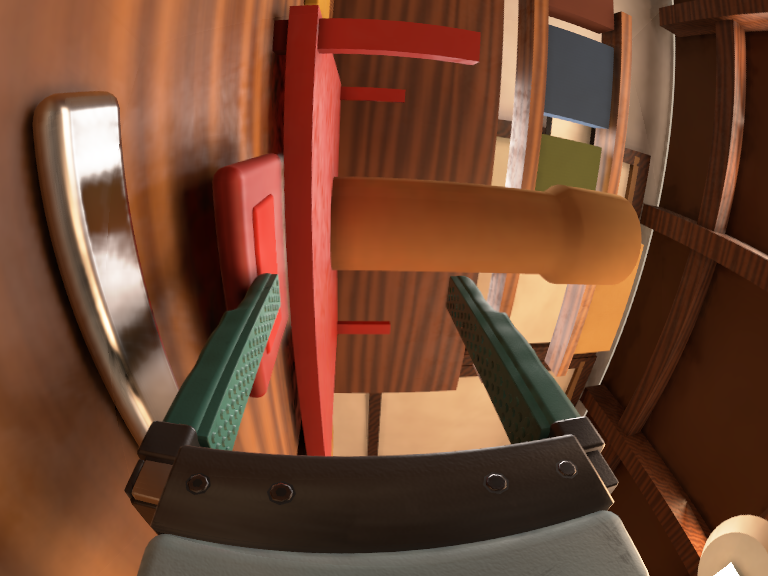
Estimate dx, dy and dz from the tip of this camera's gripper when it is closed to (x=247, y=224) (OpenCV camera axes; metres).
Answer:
(-0.049, -0.028, -0.026)

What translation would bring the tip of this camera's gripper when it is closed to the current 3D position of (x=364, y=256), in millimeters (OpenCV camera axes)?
(-25, -56, 446)

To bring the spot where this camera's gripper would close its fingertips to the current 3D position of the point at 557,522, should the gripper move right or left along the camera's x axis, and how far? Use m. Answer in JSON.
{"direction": "right", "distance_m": 0.038}

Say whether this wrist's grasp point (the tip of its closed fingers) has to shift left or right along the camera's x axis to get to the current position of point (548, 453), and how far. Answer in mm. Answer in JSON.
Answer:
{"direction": "right", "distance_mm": 42}

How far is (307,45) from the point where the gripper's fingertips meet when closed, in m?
0.23

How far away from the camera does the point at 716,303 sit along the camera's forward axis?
1250 mm

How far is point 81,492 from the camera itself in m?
0.06

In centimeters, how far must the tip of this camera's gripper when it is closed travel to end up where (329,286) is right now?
43.7

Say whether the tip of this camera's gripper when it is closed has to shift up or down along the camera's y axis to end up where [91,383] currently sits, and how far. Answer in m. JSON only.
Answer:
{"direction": "down", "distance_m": 0.026}

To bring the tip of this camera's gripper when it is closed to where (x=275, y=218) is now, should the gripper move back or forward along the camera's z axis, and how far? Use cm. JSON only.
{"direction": "forward", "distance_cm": 3.0}

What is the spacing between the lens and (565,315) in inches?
51.56

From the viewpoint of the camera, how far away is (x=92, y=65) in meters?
0.06

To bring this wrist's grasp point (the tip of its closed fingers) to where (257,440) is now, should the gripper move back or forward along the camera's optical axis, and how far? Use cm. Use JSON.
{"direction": "forward", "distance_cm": 8.7}

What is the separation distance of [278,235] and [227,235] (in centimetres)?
7.3

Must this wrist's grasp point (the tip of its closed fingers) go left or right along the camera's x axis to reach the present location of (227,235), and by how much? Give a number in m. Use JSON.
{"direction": "left", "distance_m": 0.055}

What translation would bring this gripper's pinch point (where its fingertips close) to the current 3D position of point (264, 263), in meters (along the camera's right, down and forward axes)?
(-0.049, -0.013, -0.001)

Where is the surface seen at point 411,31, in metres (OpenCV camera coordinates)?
(0.024, -0.225, 0.254)

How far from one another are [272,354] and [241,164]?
10.7cm

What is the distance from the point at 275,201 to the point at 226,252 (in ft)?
0.22

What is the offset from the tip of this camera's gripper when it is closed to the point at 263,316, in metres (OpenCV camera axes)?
(-0.037, 0.010, -0.037)
